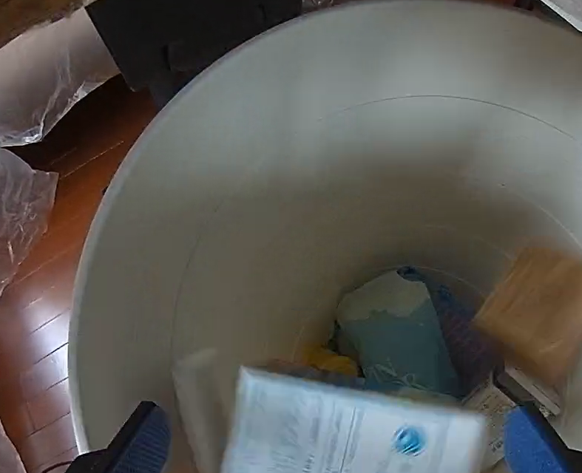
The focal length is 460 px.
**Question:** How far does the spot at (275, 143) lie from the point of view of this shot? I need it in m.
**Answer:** 0.190 meters

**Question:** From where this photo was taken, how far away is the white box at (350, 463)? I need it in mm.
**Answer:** 102 millimeters

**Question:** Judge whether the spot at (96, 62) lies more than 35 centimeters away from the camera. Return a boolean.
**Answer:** true

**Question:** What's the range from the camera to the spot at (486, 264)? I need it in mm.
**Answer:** 284 millimeters

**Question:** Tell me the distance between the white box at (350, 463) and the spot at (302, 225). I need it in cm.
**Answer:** 14.6 centimeters

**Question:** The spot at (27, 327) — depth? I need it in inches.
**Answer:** 34.3 inches

